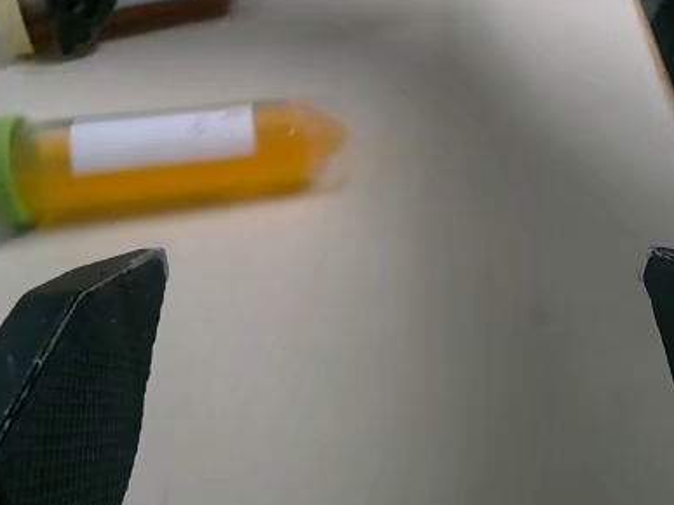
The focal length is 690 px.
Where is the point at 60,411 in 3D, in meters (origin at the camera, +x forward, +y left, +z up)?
(0.068, 0.027, -0.015)

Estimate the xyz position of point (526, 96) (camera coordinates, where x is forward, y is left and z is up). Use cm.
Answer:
(26.0, -7.2, 6.0)

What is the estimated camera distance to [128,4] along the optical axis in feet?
0.959

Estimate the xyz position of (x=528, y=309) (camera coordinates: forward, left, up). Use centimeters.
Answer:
(18.9, -5.2, -1.5)

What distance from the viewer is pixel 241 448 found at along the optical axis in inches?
6.49

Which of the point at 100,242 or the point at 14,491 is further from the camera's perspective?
the point at 100,242

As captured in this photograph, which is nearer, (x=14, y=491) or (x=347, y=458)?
(x=14, y=491)

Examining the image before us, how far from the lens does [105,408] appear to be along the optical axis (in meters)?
0.078

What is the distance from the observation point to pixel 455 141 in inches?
9.55

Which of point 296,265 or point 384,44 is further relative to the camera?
point 384,44

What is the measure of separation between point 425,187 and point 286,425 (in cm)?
9.5

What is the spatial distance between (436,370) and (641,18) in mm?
214

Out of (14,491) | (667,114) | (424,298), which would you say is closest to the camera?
(14,491)

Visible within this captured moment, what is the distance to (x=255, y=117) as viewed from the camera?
0.700 feet

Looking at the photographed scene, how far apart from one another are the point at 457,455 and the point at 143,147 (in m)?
0.126

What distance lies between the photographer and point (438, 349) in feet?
0.594

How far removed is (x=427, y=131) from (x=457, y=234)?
53 millimetres

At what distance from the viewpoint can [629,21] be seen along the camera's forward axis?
0.977 ft

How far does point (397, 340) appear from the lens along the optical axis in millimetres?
184

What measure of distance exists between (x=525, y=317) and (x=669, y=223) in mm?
62

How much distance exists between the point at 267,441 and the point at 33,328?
0.341ft

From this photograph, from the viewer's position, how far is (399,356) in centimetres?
18.0

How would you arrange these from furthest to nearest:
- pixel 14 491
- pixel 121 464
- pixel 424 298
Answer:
pixel 424 298 > pixel 121 464 > pixel 14 491
